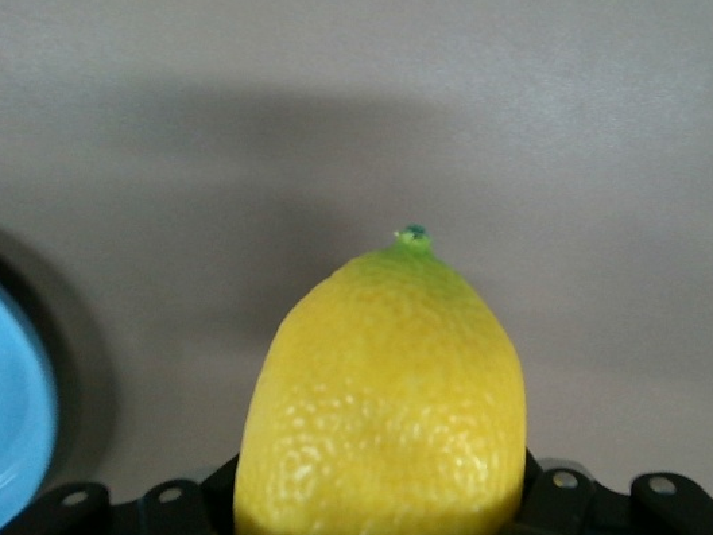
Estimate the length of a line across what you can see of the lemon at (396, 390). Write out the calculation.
Real span ~ 5.5 cm
Endpoints: (255, 390), (523, 390)
Apparent span = 523 - 255 = 268 px
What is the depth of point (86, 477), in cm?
29.5
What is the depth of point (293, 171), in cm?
26.0
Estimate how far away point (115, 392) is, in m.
0.28
